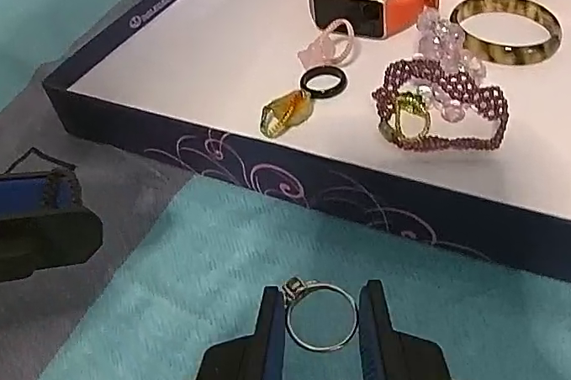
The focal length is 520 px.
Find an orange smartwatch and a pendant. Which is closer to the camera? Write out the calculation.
Orange smartwatch: at (378, 1), depth ≈ 25.0 cm
Pendant: at (289, 111), depth ≈ 22.1 cm
Compare the depths: 22.1 < 25.0
Answer: pendant
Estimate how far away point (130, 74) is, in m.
0.27
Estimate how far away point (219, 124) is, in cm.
23.5
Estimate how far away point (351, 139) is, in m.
0.22
